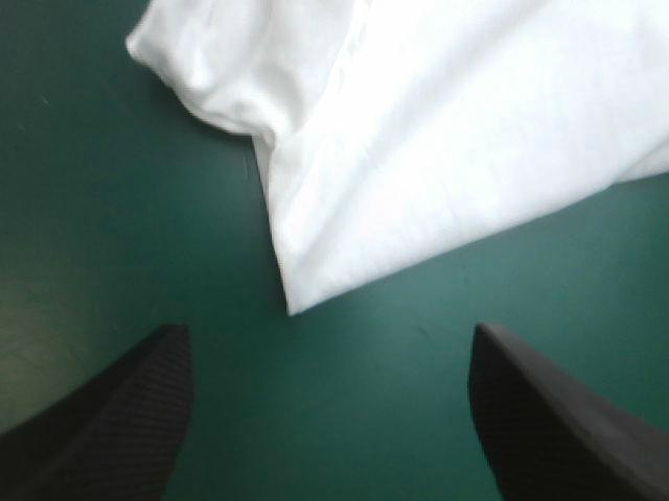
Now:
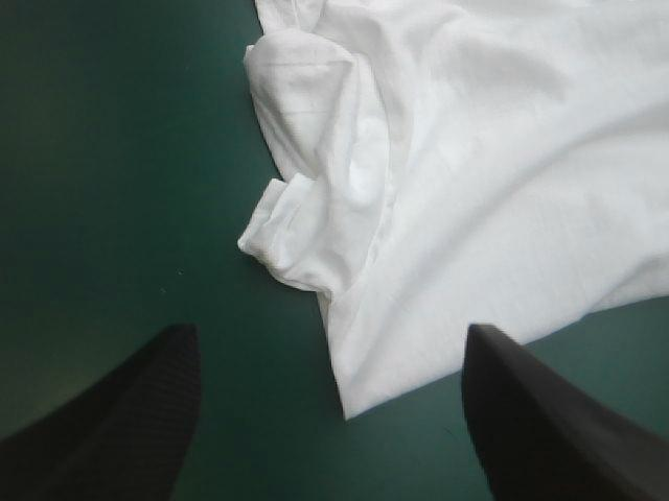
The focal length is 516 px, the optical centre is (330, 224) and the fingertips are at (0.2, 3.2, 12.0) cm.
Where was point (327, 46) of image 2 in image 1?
out of view
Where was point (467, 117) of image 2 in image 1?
out of view
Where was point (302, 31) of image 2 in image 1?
out of view
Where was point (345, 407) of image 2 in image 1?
[290, 298]
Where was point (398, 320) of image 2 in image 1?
[368, 182]
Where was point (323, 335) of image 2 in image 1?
[261, 198]
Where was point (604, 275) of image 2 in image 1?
[649, 127]
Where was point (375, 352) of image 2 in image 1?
[334, 224]
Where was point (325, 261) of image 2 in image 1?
[266, 85]
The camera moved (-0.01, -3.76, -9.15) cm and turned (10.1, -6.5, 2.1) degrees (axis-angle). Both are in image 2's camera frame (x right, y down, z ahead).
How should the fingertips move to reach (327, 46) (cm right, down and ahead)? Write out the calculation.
Same point in image 1: out of view, so can't triangulate
Estimated depth ≈ 31.0 cm
Right of the camera = (x − centre x) × depth / focal length = (327 − 330) × 31.0 / 516 = -0.2 cm
Down from the camera = (y − centre y) × depth / focal length = (46 − 224) × 31.0 / 516 = -10.7 cm
From the fingertips = (right, down, depth) − fingertips = (-0.2, -10.7, 31.0) − (0.2, 3.2, 12.0) = (-0.4, -13.9, 19.0) cm
Between the fingers? no
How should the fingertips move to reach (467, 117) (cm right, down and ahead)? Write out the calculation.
Same point in image 1: out of view, so can't triangulate
Estimated depth ≈ 31.9 cm
Right of the camera = (x − centre x) × depth / focal length = (467 − 330) × 31.9 / 516 = 8.5 cm
Down from the camera = (y − centre y) × depth / focal length = (117 − 224) × 31.9 / 516 = -6.6 cm
From the fingertips = (right, down, depth) − fingertips = (8.5, -6.6, 31.9) − (0.2, 3.2, 12.0) = (8.3, -9.8, 19.9) cm
Between the fingers? no
